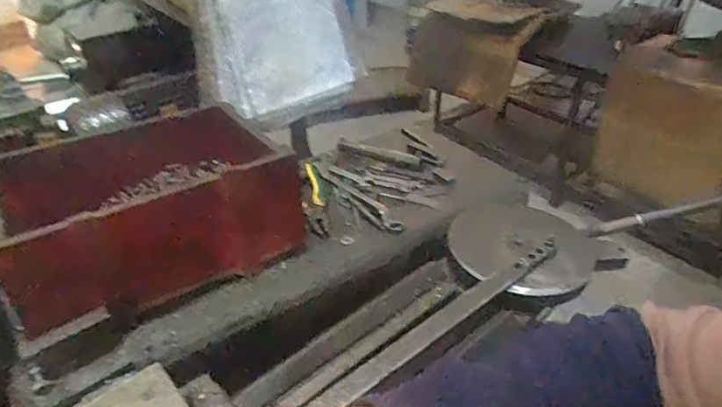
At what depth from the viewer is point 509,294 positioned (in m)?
0.608

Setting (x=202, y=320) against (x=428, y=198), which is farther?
(x=428, y=198)

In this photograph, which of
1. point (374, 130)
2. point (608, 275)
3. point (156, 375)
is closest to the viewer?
point (156, 375)

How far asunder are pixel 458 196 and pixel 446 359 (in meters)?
0.365

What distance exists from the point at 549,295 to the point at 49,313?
0.591 meters

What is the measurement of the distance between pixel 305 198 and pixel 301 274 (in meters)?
0.166

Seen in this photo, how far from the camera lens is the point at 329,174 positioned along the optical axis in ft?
3.024

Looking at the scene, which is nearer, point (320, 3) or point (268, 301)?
point (268, 301)

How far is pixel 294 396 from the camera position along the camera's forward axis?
544 millimetres

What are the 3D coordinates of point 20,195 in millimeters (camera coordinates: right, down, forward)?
(-480, -12, 710)

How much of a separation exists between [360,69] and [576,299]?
2.105 feet

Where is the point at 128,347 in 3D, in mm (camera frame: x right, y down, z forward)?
(-281, 174, 608)

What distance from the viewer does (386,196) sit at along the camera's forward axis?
2.820ft

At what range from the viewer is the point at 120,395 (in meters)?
0.451

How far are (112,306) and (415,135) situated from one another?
65.8cm

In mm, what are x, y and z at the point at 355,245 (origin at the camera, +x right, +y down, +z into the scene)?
(-8, 64, 757)

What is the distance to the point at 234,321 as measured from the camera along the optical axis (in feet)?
2.149

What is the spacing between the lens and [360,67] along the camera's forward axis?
1.033m

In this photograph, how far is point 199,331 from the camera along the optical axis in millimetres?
642

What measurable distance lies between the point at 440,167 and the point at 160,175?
485 mm

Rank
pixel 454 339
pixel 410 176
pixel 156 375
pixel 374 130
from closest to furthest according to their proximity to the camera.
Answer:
pixel 156 375
pixel 454 339
pixel 410 176
pixel 374 130

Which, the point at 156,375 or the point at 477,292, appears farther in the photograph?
the point at 477,292

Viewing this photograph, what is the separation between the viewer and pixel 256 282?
26.97 inches
